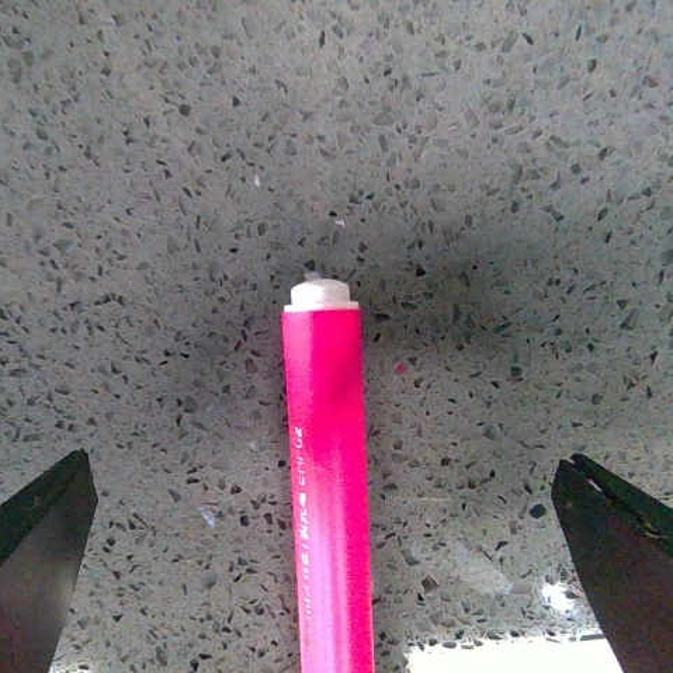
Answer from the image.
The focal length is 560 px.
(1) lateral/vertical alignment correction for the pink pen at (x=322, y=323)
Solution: right by 0 centimetres, up by 2 centimetres
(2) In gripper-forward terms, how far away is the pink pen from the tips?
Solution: 2 centimetres
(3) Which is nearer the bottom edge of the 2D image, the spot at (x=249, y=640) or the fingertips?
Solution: the spot at (x=249, y=640)
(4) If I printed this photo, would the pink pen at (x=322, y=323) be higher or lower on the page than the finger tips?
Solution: higher
